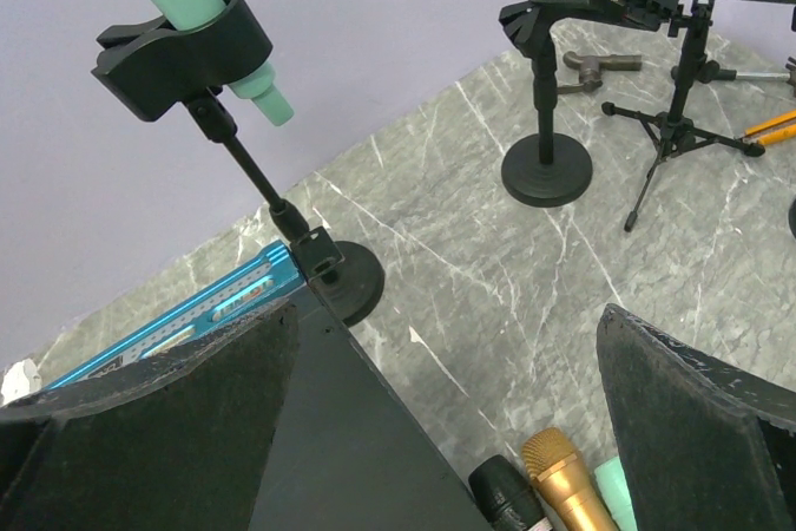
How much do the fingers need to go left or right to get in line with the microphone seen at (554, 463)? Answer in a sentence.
I'd say 3.0 inches right.
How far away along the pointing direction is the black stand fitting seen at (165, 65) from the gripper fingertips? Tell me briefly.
Estimated 7.8 inches.
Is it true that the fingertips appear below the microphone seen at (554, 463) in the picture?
No.
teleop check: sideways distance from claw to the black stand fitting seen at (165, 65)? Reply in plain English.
7.1 inches left to line up with the black stand fitting seen at (165, 65).
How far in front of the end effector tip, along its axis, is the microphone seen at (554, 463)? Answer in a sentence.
It's 1.8 inches.
